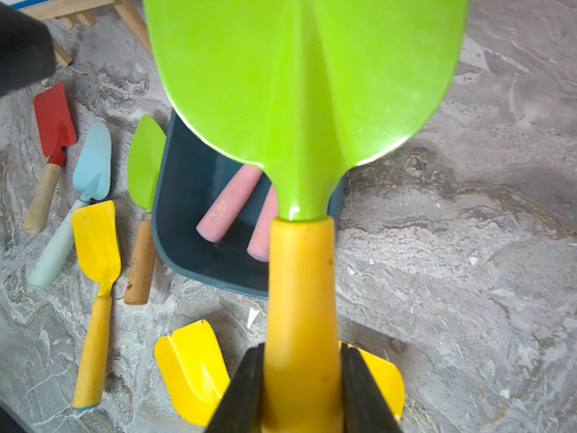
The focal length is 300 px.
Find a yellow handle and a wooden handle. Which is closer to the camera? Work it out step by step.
Yellow handle: at (302, 377), depth: about 7.3 cm
Wooden handle: at (39, 209), depth: about 36.8 cm
Depths: 7.3 < 36.8
Closer to the camera: yellow handle
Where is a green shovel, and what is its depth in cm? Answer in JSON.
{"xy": [305, 29], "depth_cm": 7.2}
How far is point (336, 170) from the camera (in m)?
0.082
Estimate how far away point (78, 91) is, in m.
0.431
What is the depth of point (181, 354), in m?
0.292
